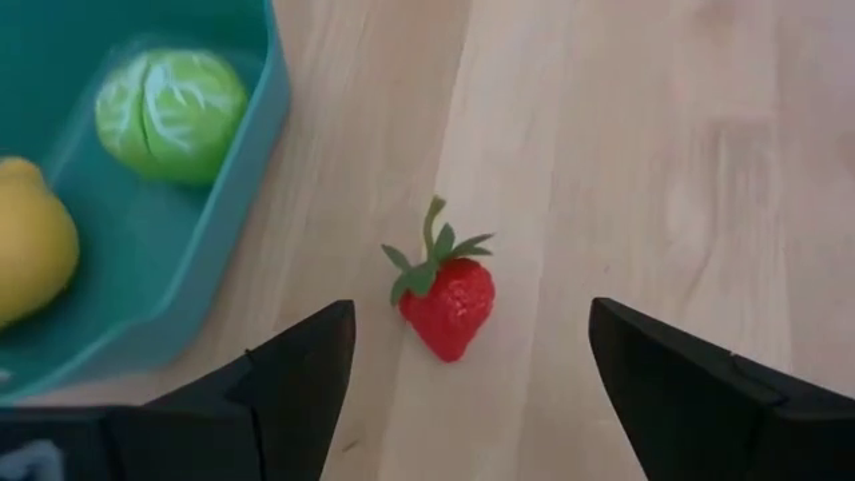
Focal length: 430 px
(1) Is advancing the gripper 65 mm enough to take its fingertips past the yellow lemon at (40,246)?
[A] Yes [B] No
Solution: [A]
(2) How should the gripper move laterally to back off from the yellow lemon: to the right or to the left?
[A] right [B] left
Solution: [A]
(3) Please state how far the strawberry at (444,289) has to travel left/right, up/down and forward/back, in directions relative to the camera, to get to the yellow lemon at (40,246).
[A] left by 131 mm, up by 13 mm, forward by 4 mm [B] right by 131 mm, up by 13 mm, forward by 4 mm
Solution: [A]
